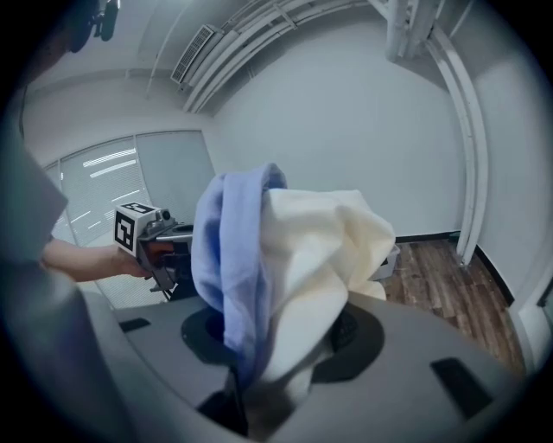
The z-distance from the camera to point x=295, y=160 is 151.0 cm.
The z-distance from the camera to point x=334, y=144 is 121.1 cm.
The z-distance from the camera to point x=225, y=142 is 193.3 cm.
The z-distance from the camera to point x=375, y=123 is 91.0 cm.
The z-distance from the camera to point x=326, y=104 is 106.0 cm.
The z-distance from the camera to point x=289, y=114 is 129.5 cm.
